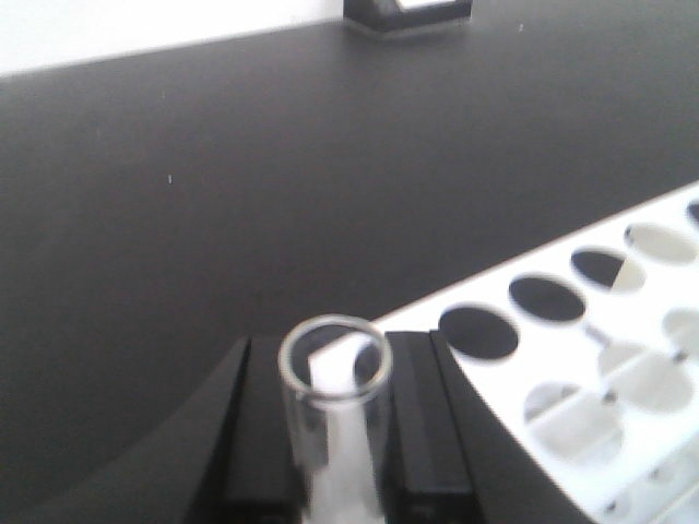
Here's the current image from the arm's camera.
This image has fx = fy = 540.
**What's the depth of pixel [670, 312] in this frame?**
17.2 cm

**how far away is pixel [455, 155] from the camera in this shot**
44.2 cm

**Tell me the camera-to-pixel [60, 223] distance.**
36.6 cm

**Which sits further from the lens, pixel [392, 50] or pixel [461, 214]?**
Pixel [392, 50]

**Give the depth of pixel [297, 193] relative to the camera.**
39.6 cm

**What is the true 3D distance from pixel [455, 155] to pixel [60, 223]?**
30.0 cm

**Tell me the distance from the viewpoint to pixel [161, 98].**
52.4 cm

